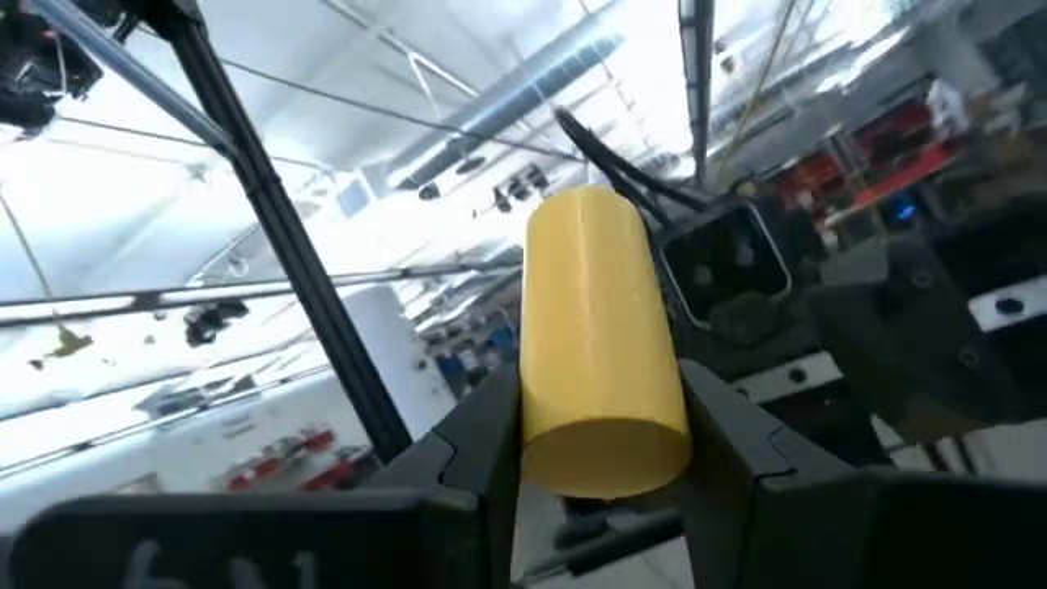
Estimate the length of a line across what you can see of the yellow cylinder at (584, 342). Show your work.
Actual size ≈ 2.7 cm
Endpoints: (522, 344), (669, 341)
Size in the image = √((669 - 522)² + (344 - 341)²) = 147 px
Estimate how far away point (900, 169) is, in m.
4.308
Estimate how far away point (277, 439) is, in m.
5.054
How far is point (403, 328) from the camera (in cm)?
485.5
